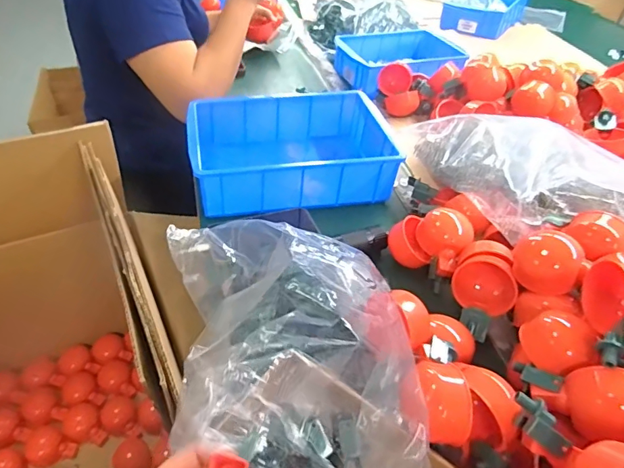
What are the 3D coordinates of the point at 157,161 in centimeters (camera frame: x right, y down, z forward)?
(-34.4, -16.3, 95.9)

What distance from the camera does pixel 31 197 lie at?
0.643 meters

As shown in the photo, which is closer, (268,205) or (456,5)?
(268,205)

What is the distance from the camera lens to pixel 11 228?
2.199ft

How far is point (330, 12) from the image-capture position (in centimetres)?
116.8

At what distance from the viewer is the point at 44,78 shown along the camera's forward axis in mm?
1336

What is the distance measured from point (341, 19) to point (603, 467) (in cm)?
105.2

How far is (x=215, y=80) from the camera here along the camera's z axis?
0.751 meters

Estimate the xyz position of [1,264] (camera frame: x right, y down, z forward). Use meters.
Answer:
(-0.518, 0.048, 0.705)

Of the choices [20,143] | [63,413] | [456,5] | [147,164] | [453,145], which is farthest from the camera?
[456,5]

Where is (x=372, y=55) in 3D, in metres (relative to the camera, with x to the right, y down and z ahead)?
(0.134, -0.418, 1.036)

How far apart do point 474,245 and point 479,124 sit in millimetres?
202

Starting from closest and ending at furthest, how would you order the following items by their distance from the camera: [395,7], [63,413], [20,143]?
[20,143]
[63,413]
[395,7]

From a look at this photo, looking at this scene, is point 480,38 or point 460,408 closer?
point 460,408

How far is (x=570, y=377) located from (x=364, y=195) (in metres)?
0.346

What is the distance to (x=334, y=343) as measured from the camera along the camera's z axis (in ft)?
0.943

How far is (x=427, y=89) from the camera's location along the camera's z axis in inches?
34.28

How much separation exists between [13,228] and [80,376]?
322 millimetres

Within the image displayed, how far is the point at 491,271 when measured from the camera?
1.726 feet

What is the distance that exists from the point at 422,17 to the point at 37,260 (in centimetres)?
120.2

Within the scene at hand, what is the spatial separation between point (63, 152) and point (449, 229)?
52.3 centimetres

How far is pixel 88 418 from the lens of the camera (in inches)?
30.91

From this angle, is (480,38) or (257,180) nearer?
(257,180)
